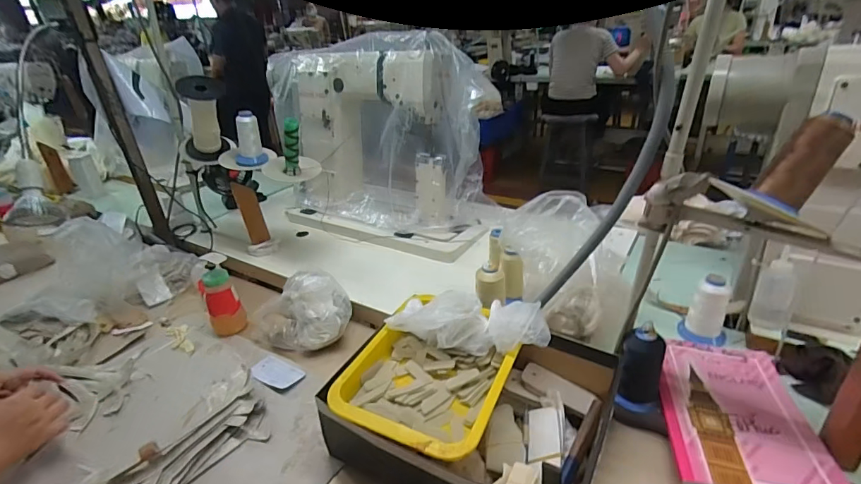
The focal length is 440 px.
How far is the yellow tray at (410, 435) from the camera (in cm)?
59.3
